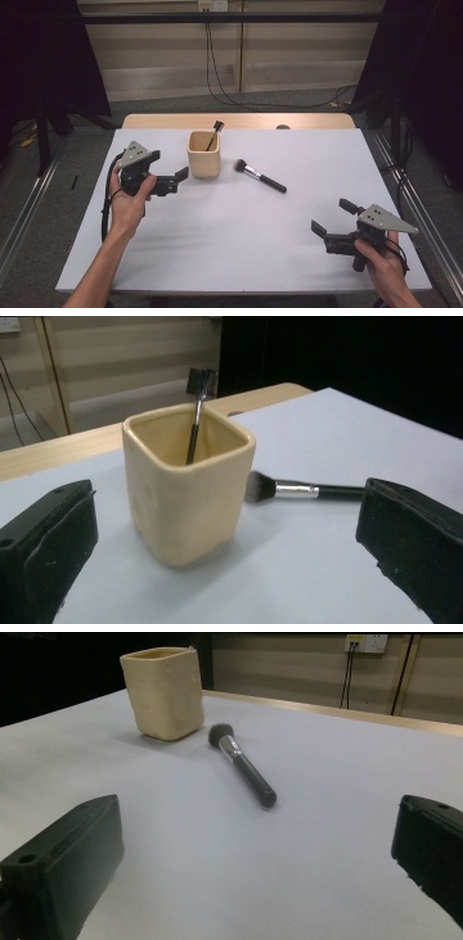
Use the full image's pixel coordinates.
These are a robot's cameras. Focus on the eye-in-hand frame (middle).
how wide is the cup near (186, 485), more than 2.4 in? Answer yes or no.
Yes.
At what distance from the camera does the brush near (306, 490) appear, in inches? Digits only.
12.4
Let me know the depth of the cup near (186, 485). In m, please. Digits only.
0.179
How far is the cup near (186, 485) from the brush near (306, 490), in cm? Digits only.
18.7
